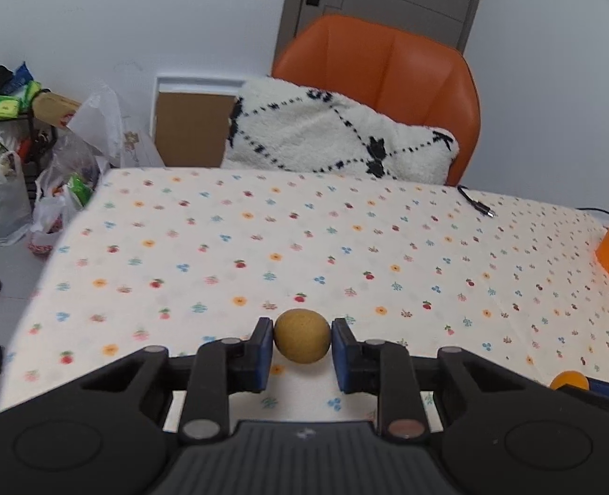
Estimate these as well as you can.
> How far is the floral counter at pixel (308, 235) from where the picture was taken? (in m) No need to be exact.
Roughly 0.27m.
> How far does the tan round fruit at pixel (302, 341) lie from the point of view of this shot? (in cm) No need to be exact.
Roughly 15cm.
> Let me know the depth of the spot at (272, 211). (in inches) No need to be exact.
Roughly 11in.
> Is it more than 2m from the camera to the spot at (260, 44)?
No.
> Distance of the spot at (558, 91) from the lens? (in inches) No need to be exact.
Roughly 36in.
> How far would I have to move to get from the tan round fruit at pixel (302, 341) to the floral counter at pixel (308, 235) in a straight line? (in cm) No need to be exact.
Roughly 13cm.
